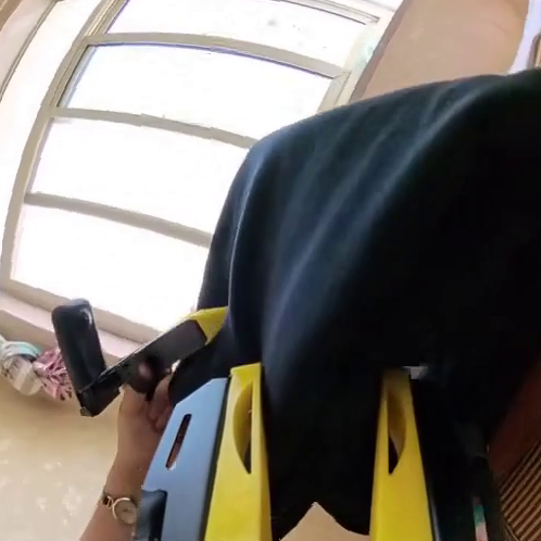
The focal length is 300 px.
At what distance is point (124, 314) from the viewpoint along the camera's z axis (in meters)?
1.125

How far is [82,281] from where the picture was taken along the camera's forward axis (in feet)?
3.755

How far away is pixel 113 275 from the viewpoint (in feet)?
3.710

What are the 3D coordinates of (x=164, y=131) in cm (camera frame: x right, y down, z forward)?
(-39.5, -53.6, 110.4)

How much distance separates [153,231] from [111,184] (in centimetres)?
28.1

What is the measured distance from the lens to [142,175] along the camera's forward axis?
1.117 meters

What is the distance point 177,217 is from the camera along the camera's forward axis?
43.65 inches

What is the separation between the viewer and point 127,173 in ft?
3.680

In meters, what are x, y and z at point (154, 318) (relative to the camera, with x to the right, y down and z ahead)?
(-0.437, 0.159, 1.107)

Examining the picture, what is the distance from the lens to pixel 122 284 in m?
1.128

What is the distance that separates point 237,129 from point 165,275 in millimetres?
574

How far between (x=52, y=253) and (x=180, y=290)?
2.058ft

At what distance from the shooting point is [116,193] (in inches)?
44.37

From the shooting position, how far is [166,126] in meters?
1.100

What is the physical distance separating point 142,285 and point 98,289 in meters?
0.208

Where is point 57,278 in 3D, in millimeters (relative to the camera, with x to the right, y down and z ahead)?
(-900, -34, 1152)
